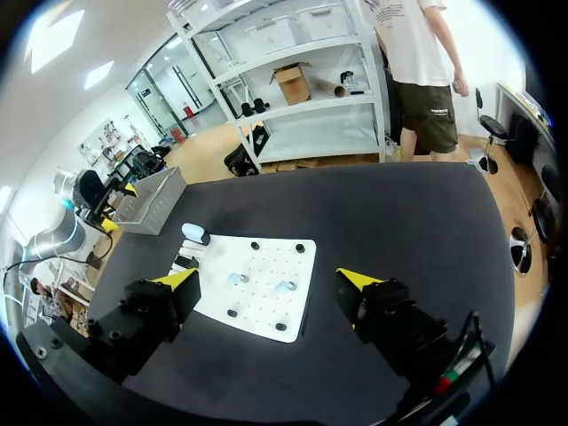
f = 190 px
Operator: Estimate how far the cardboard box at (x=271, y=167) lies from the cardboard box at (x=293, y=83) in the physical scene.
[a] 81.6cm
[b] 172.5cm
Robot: [a] 81.6cm
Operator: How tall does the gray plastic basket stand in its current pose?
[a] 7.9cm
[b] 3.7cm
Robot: [a] 7.9cm
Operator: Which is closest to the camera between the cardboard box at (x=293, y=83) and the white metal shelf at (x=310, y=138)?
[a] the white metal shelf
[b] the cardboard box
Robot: [b] the cardboard box
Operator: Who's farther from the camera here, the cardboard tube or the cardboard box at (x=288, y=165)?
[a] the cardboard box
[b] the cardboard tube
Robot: [a] the cardboard box
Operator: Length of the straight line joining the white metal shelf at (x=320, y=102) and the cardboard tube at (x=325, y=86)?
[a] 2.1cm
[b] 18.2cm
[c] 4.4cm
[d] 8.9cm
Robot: [b] 18.2cm
